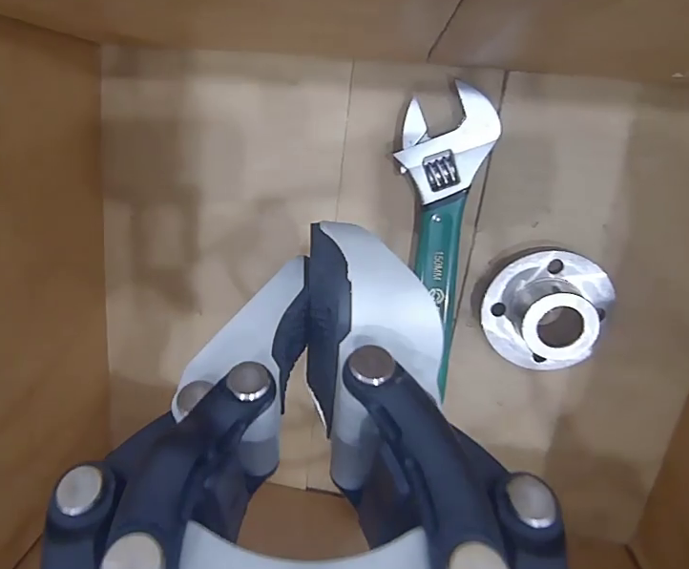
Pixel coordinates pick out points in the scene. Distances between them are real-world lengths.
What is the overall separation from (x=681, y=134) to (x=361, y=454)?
0.196 m

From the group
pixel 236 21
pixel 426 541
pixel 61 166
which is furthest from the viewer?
pixel 61 166

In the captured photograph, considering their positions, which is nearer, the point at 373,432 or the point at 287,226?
the point at 373,432

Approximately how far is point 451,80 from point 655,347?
0.500 ft

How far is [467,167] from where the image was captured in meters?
0.188

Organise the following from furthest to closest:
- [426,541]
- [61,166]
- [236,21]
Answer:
[61,166] → [236,21] → [426,541]

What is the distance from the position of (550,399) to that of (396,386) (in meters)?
0.172

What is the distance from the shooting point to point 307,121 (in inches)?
7.80

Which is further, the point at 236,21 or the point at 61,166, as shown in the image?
the point at 61,166

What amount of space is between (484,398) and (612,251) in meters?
0.089

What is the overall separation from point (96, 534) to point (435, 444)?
5.3 cm

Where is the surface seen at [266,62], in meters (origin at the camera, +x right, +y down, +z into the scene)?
(-0.035, -0.098, 0.192)

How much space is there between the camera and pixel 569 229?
0.202 metres

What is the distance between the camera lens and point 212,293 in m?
0.223

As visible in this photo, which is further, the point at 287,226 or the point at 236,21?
the point at 287,226

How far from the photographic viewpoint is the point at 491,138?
18.6 centimetres

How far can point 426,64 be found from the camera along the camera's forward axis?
0.186m

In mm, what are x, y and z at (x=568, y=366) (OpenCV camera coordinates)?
(102, 37, 215)

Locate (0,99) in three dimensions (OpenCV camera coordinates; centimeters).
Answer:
(-12.8, -6.8, 15.5)

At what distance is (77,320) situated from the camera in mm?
213

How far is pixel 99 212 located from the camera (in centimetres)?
21.7

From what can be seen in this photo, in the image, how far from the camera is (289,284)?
0.112m

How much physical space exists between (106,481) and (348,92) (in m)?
0.173
